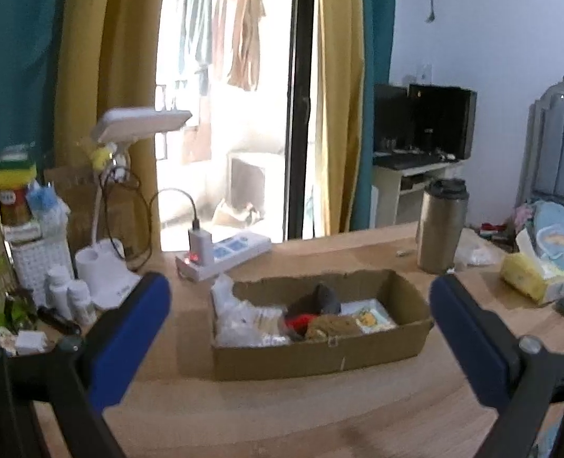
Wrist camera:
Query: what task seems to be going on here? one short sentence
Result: the gripper seems to be about to pick items from or sort items in an open cardboard box on the table.
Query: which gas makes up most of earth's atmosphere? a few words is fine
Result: nitrogen
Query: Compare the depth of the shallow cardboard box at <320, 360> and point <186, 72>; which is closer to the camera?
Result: The shallow cardboard box at <320, 360>.
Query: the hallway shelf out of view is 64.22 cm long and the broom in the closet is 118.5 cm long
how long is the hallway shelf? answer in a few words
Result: 64.22 cm
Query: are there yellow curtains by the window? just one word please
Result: yes
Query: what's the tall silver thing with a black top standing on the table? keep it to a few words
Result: a metal tumbler
